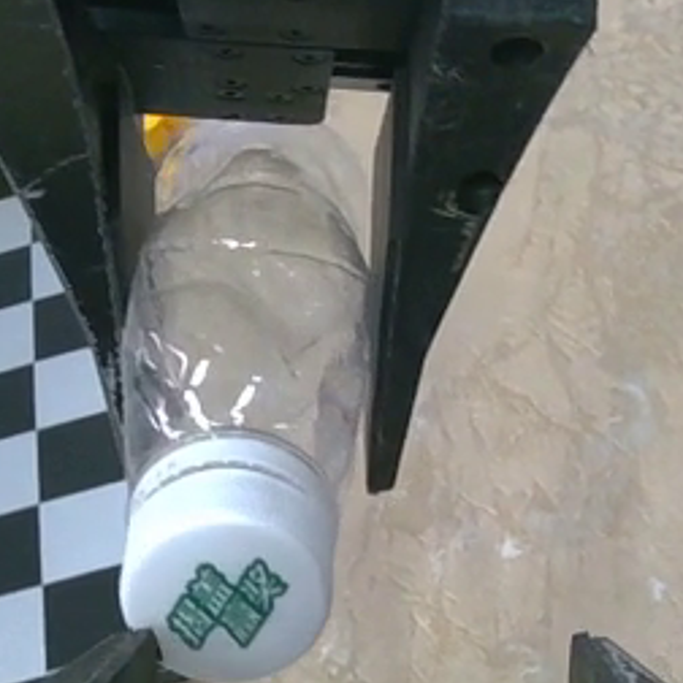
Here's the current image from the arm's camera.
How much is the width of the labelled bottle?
4.0 centimeters
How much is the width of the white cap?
2.8 centimeters
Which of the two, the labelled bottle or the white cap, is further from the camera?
the labelled bottle
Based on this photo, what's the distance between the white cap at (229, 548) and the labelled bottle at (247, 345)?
4.3 centimeters
